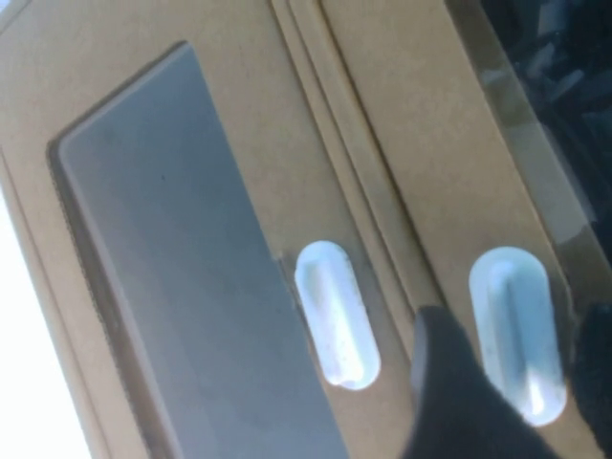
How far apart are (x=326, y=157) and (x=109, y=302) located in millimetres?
97

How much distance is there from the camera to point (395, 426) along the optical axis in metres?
0.15

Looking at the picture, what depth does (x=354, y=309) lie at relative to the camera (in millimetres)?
146

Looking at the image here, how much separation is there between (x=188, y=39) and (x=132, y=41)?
0.073ft

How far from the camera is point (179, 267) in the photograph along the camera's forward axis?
0.18 meters

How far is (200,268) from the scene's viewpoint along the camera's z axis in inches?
7.01

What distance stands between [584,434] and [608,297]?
29 millimetres

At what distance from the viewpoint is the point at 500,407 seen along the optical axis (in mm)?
76

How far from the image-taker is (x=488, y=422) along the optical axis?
0.07 meters

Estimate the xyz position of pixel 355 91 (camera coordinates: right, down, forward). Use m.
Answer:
(0.014, -0.036, 0.142)

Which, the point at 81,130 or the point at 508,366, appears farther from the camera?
the point at 81,130

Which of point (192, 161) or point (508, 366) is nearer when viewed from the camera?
point (508, 366)

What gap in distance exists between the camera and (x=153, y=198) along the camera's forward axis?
0.18m

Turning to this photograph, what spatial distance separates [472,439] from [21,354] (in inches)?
7.91

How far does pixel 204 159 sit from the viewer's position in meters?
0.17

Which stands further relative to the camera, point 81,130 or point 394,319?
point 81,130

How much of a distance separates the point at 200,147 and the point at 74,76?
5.5 centimetres

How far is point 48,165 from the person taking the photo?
7.96 inches

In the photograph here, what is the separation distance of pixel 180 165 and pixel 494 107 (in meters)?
0.09

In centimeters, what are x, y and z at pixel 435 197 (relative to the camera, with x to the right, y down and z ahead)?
(3.2, -0.9, 13.4)

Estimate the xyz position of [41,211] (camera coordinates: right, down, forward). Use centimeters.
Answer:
(-9.1, -0.9, 20.6)
